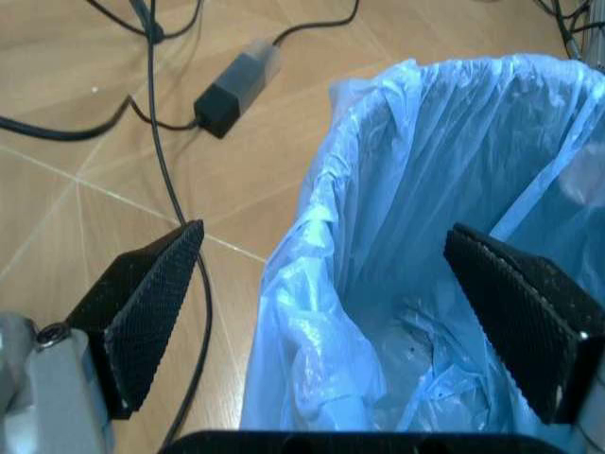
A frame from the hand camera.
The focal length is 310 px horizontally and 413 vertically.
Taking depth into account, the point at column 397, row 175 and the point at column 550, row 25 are 74.8 cm apart.
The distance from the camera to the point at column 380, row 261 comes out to 27.5 cm.
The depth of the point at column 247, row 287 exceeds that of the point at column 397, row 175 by 18.6 cm.
